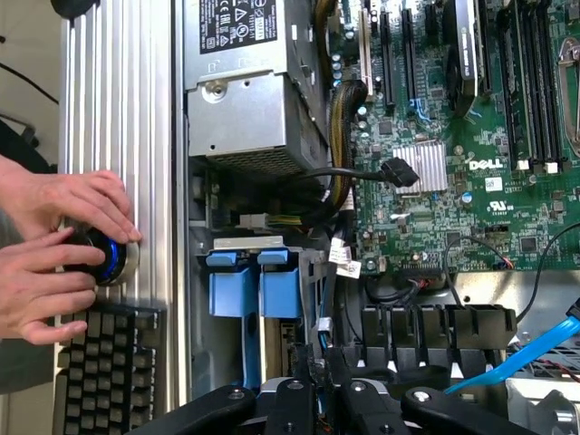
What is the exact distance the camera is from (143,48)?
43.9cm

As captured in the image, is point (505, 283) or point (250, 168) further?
point (505, 283)

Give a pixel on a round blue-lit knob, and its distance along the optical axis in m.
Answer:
[107,258], 0.384 m

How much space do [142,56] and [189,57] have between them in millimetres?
269

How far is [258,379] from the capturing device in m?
0.236

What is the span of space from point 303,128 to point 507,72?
192mm

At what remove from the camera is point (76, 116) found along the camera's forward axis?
17.90 inches

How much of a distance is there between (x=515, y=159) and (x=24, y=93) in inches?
73.91

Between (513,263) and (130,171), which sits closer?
(513,263)

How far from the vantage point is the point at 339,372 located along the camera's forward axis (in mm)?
113

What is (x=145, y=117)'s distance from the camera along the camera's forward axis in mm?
430

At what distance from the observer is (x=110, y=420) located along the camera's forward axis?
369 millimetres

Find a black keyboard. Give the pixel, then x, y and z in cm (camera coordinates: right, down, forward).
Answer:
[105,372], at (-19.5, 16.0, 37.5)

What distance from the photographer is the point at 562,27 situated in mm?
300

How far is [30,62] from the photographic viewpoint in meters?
1.524

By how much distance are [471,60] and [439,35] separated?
0.094 m

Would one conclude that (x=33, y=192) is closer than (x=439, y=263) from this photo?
No

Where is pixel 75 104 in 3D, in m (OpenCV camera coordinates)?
(-0.276, -0.151, 0.457)

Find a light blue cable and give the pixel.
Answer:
[526, 352]

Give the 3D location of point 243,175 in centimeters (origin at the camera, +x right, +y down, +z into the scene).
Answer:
(-3.4, -3.4, 26.6)
